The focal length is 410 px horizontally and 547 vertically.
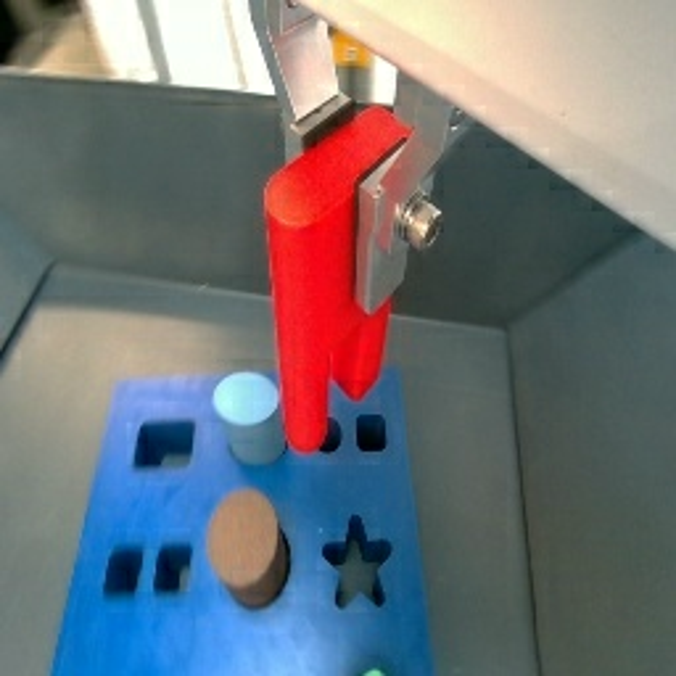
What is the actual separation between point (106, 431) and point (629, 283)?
1.361 ft

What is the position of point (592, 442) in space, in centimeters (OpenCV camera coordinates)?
(19.7, 5.9, 30.6)

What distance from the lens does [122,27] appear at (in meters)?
0.523

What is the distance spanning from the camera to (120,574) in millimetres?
280

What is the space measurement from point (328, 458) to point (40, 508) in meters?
0.242

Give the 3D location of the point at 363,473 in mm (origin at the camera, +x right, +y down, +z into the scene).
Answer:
(24, 73, 296)

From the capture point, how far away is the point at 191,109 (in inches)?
13.66

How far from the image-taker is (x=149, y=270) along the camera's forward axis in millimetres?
437

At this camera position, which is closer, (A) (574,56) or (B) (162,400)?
(A) (574,56)

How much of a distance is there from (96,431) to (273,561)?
22.6 centimetres

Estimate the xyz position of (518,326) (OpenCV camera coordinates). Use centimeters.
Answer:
(18.4, -0.9, 39.9)

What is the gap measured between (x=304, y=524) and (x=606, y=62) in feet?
0.859

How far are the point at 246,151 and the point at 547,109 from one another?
1.071ft

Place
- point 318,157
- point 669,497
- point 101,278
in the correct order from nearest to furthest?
point 318,157 → point 669,497 → point 101,278

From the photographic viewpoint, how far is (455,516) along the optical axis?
1.090 feet

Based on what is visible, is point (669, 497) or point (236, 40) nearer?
point (669, 497)

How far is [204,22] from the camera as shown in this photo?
1.645 ft

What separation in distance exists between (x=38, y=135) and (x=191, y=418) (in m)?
0.256

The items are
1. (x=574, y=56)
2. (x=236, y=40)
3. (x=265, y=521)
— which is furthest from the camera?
(x=236, y=40)

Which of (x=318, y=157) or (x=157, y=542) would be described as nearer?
(x=318, y=157)

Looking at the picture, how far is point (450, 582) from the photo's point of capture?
1.020ft

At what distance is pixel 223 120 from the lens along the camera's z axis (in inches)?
13.67

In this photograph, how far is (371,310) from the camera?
0.144 m
